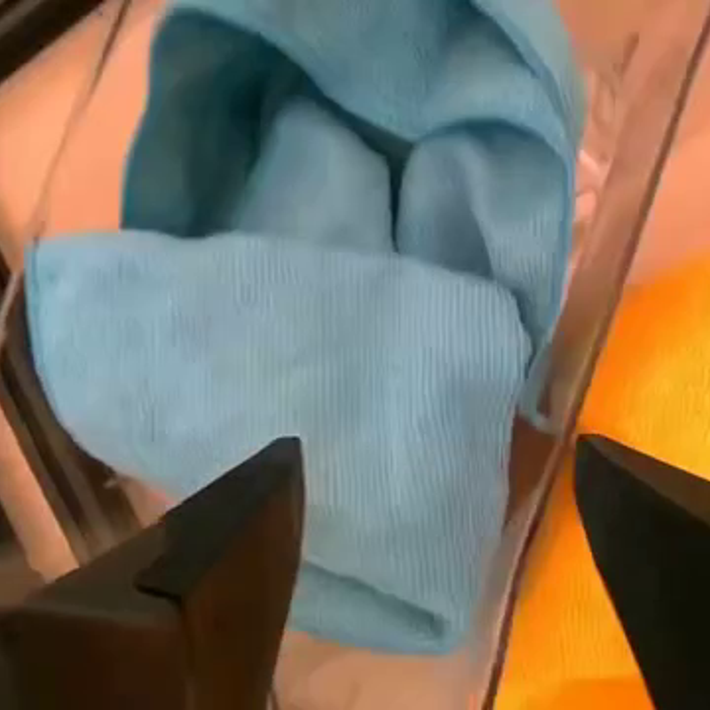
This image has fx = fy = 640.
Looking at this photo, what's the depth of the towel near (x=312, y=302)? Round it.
19cm
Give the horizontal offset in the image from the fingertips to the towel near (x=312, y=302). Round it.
3cm to the left
